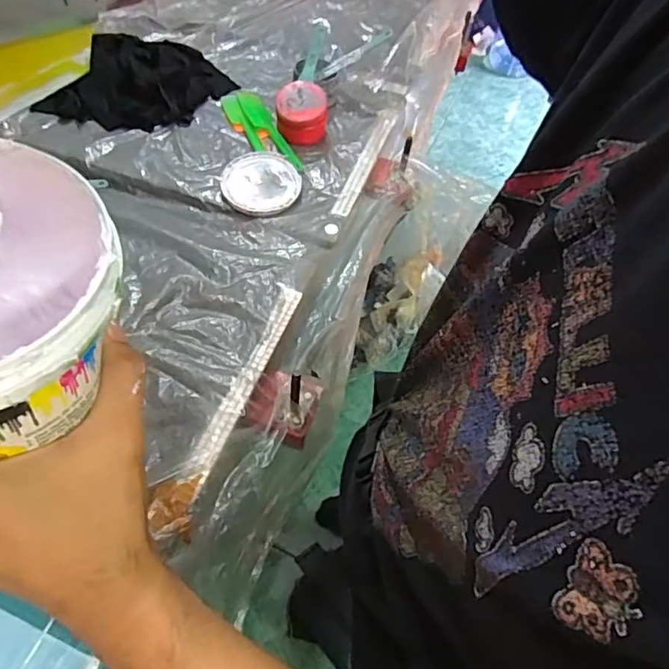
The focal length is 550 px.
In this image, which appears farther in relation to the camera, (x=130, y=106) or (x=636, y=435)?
(x=130, y=106)

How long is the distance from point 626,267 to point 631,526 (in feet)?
0.306

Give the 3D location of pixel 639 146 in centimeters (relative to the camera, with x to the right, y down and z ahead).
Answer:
(12.1, -7.5, 22.5)

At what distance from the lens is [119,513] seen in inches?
9.50

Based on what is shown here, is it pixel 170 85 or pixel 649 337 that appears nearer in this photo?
pixel 649 337

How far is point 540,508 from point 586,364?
58mm

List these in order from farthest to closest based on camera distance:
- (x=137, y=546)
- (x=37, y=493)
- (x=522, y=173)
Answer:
(x=522, y=173)
(x=137, y=546)
(x=37, y=493)

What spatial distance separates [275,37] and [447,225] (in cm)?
58.0

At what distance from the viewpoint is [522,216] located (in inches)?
12.18

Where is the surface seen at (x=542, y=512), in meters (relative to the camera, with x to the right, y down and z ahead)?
(0.078, 0.067, 0.218)

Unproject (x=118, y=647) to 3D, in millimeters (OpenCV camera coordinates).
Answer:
(-94, 135, 240)

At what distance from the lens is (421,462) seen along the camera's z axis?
340 millimetres

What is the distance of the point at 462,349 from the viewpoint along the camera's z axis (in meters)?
0.335

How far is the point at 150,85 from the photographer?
99.5cm

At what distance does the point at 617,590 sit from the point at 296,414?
0.526 m

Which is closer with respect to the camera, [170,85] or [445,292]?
[445,292]

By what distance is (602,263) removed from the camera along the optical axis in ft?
0.751

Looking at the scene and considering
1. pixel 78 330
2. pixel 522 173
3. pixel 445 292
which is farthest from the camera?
pixel 445 292

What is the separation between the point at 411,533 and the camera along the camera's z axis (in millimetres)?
347

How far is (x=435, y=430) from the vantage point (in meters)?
0.325

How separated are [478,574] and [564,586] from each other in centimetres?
4.9

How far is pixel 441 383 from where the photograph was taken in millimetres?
356

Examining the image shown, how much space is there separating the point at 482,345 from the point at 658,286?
0.407ft
